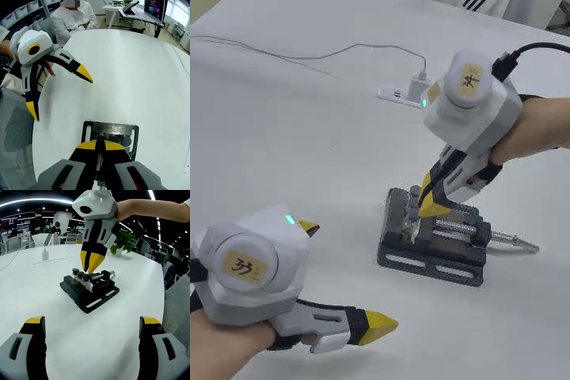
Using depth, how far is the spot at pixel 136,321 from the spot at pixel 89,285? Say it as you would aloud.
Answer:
One hundred fifty-five millimetres.
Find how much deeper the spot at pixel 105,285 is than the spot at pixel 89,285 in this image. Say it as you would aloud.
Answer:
Forty-eight millimetres.
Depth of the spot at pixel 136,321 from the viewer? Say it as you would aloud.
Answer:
One hundred eighty-four millimetres.
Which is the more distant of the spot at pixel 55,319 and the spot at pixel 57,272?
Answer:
The spot at pixel 57,272.
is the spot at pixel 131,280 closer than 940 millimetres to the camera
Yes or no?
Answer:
Yes.
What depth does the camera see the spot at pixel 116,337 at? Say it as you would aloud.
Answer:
One hundred forty-five millimetres.
